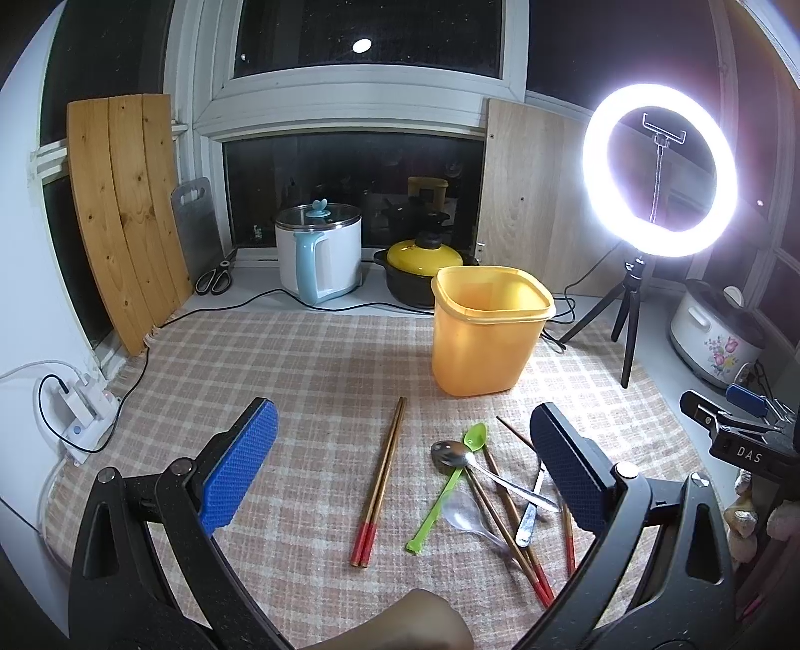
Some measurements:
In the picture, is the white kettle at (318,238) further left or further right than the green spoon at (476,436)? Left
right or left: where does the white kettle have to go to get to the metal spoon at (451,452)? Right
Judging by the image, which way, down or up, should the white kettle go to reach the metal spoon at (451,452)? Down
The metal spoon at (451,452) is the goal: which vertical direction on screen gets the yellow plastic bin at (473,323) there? Down
